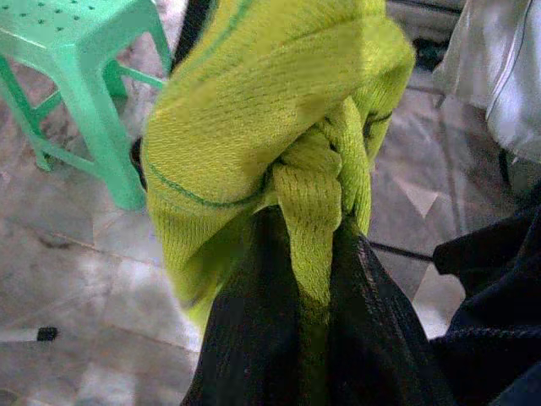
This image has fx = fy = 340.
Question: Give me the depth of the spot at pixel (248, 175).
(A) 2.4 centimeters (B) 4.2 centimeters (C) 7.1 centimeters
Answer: C

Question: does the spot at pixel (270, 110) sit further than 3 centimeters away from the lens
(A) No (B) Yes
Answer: B

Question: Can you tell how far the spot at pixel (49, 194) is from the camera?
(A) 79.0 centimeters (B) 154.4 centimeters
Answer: A

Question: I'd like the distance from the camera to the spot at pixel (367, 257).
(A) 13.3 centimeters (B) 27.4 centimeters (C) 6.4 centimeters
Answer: C

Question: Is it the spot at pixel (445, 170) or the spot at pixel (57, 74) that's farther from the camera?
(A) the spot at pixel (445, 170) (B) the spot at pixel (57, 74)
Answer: A

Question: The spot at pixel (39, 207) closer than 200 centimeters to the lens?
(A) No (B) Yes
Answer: B

